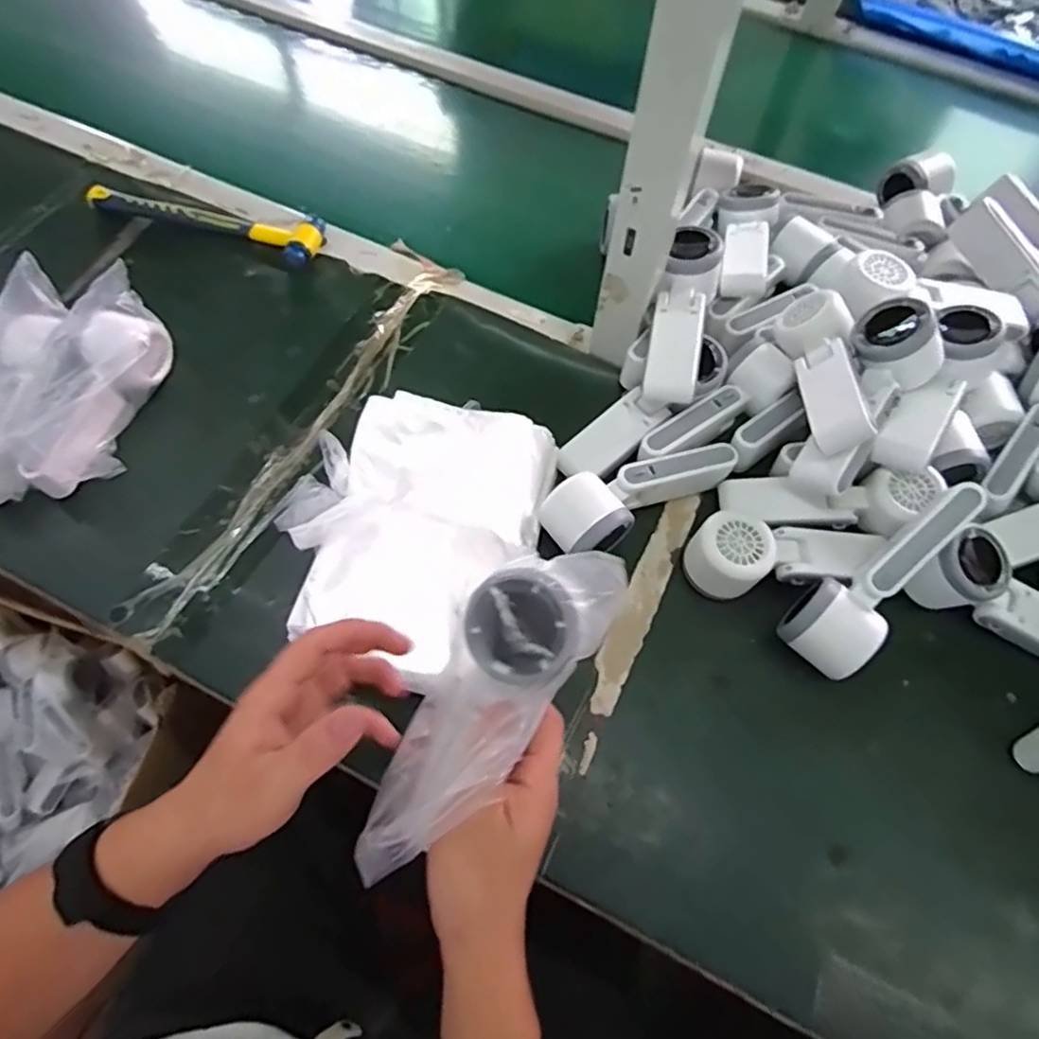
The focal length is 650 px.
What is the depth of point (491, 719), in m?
0.31
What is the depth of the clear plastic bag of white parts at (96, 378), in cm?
54.5
